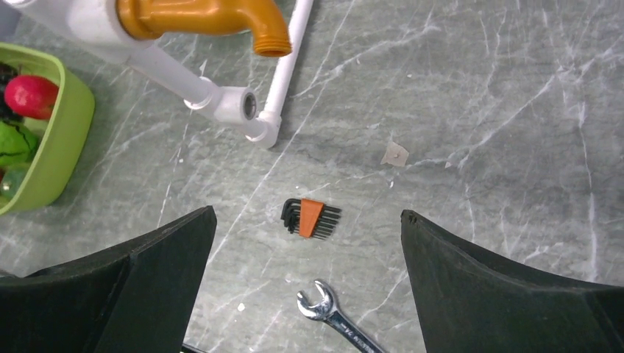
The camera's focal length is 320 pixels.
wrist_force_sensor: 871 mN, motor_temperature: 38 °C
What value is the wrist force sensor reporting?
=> 871 mN
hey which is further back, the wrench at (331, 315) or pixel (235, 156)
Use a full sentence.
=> Between the wrench at (331, 315) and pixel (235, 156), the more distant from the lens is pixel (235, 156).
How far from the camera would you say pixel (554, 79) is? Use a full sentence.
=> The depth of pixel (554, 79) is 393 millimeters.
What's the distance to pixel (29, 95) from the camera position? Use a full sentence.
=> The estimated depth of pixel (29, 95) from the camera is 537 millimeters.
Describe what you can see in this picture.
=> A gripper's two dark fingers reach over a grey marbled surface holding a set of hex keys in an orange holder, a metal wrench, a white and orange pipe-like object, and a green container with colourful items inside.
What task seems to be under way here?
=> The gripper seems to be getting ready to pick up one of the tools on the surface.
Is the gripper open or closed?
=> The gripper is open, with a wide gap between its two fingers.
